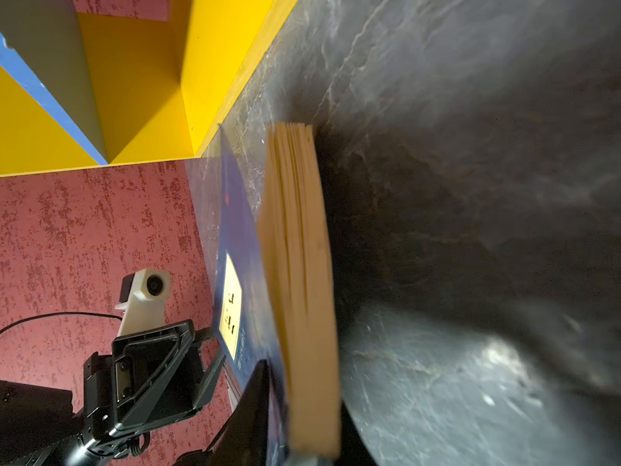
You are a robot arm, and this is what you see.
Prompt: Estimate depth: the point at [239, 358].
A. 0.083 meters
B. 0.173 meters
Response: B.

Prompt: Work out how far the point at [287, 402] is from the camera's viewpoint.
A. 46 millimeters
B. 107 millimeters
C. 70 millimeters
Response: C.

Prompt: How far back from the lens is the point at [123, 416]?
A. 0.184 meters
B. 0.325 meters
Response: A.

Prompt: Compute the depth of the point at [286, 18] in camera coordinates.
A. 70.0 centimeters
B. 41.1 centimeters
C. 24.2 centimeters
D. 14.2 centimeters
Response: D.

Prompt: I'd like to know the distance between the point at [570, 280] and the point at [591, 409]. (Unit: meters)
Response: 0.030 meters

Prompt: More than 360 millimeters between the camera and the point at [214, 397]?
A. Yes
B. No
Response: A.

